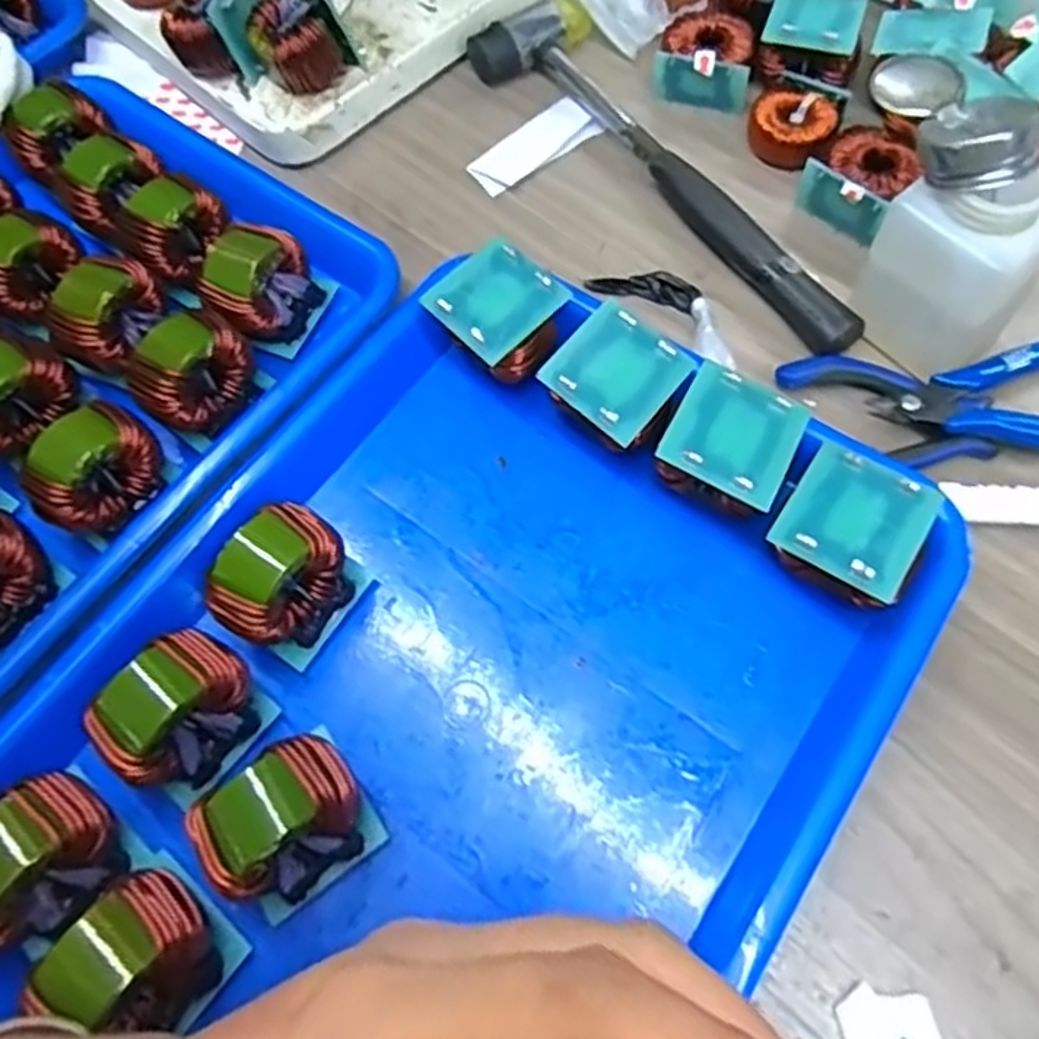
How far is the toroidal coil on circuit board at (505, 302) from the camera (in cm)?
37.8
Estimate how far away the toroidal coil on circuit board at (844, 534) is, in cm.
31.9
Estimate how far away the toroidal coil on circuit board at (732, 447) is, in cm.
34.1
